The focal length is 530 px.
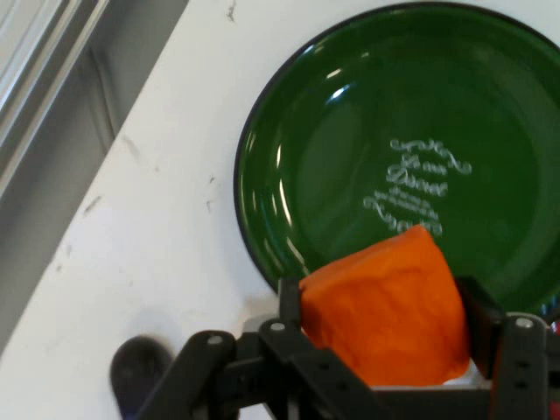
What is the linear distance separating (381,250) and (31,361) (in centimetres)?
33.4

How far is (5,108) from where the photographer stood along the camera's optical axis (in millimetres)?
447

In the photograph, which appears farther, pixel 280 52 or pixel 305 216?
pixel 280 52

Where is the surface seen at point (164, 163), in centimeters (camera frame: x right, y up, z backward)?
(-8.9, 3.5, -40.3)

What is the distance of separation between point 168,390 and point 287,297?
60 millimetres

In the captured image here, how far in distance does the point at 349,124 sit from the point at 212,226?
0.122 m

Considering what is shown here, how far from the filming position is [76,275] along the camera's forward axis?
0.407 m

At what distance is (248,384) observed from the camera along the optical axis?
0.129 meters

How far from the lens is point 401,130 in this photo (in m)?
0.356

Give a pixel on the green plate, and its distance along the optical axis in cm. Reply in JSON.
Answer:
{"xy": [350, 175], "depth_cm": 36.0}

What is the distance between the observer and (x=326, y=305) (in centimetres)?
16.6

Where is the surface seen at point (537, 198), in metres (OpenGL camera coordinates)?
(0.157, 0.007, -0.327)

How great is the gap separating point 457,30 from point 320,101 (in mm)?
97

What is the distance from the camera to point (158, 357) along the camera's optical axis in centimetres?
34.8

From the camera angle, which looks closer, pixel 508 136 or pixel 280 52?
pixel 508 136

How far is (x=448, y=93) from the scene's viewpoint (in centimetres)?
35.0

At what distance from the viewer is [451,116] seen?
34.8 centimetres

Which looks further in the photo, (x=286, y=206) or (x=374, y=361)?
(x=286, y=206)
